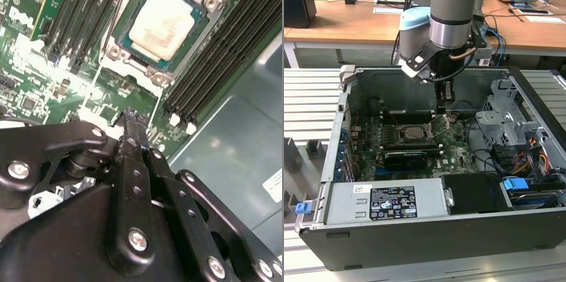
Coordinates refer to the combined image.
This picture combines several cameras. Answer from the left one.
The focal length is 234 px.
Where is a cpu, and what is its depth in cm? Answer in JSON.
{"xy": [161, 26], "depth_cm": 18.7}
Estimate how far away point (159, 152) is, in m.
0.133
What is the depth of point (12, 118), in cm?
22.9
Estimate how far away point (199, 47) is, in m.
0.203
